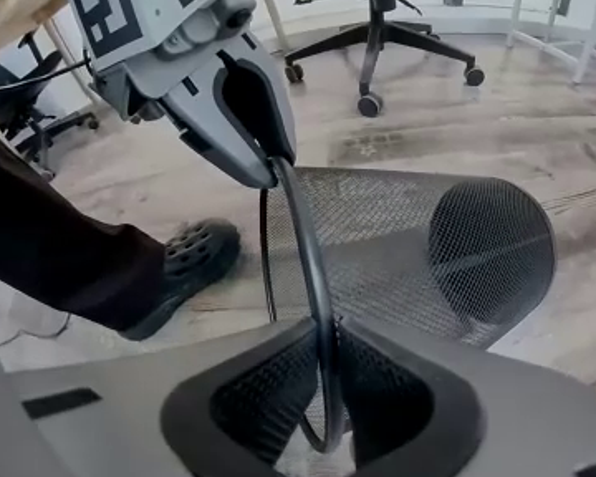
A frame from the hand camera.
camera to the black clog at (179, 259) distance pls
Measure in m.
About 0.404 m

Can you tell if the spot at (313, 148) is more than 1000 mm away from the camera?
Nope

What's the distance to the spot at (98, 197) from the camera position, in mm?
About 714 mm

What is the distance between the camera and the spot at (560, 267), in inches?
About 11.5 in

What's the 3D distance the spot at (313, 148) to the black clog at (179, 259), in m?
About 0.388 m

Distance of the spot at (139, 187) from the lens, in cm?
About 67.4 cm

